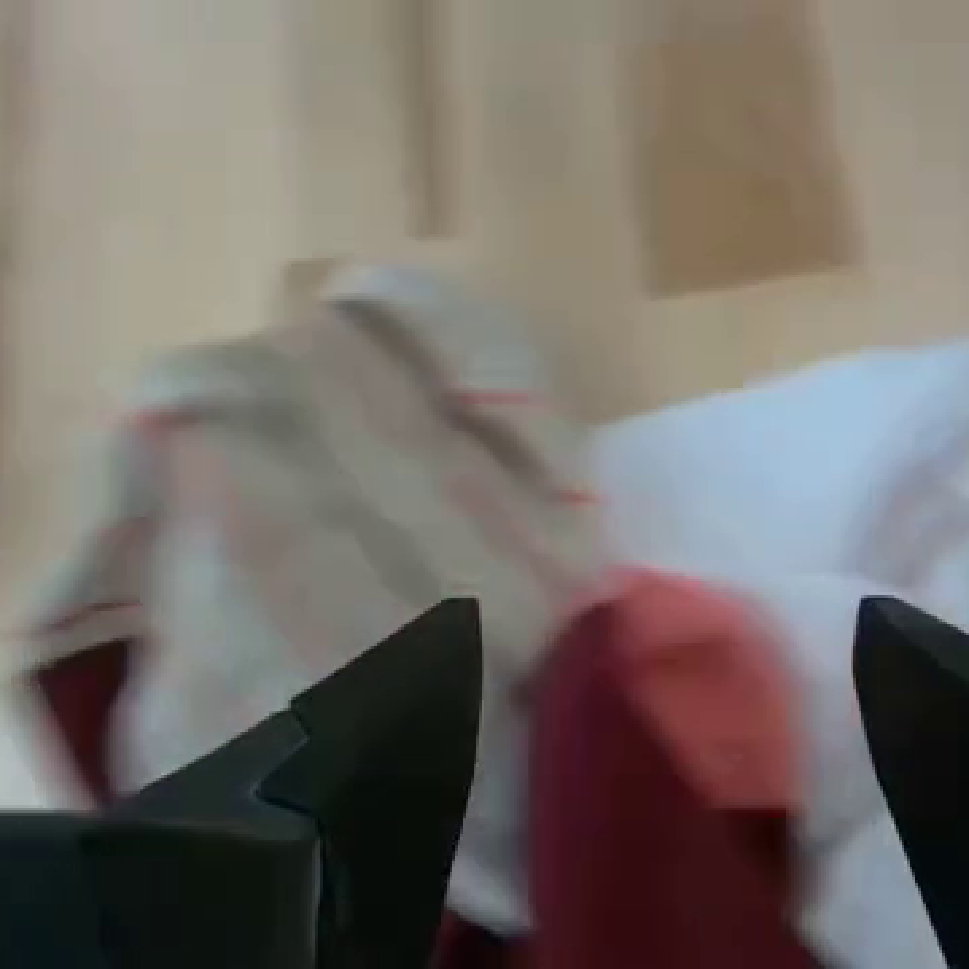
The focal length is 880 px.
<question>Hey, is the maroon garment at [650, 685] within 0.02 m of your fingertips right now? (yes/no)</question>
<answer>no</answer>
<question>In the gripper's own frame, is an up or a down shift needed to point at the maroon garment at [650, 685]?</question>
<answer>down</answer>
